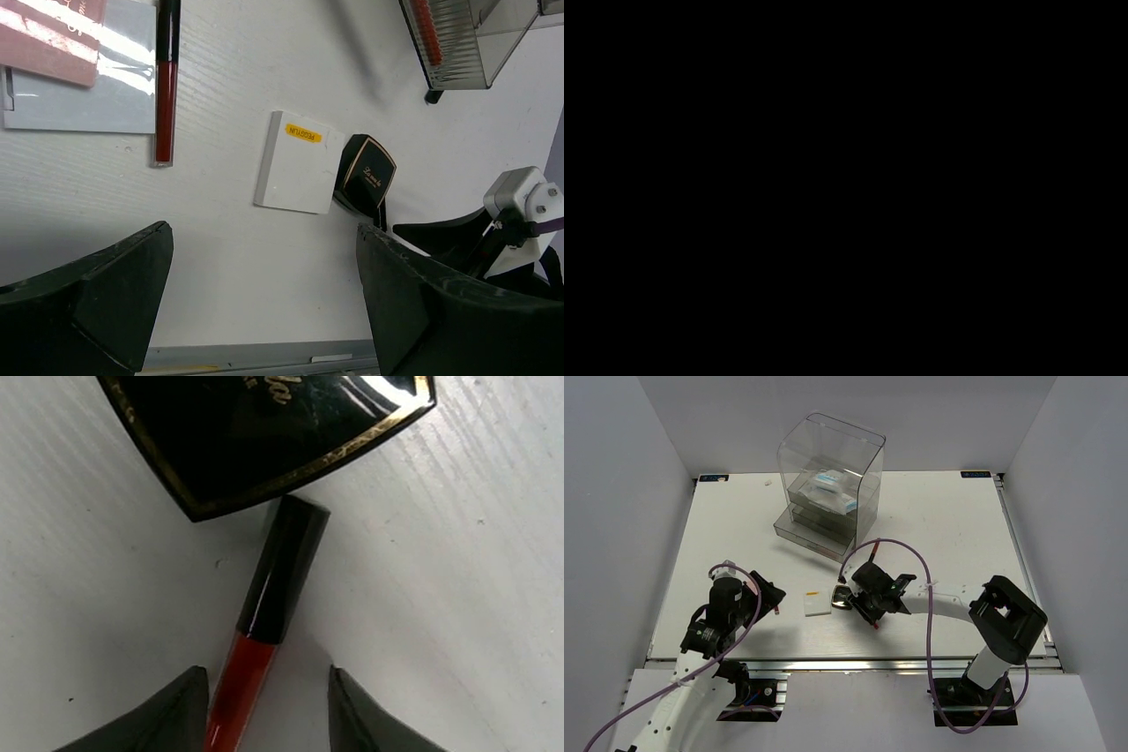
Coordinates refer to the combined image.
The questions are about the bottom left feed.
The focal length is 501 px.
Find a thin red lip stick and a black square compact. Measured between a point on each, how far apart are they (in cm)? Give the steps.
Thin red lip stick: pixel (278, 571), depth ≈ 12.9 cm
Black square compact: pixel (262, 388), depth ≈ 10.3 cm
Offset across the image ≈ 3.6 cm
Depth offset = 12.9 - 10.3 = 2.6 cm
Total distance = √(offset across the image² + depth offset²) = √(3.6² + 2.6²) = 4.4 cm
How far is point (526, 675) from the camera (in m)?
0.15
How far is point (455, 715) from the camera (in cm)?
15.9
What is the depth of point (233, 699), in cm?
14.2
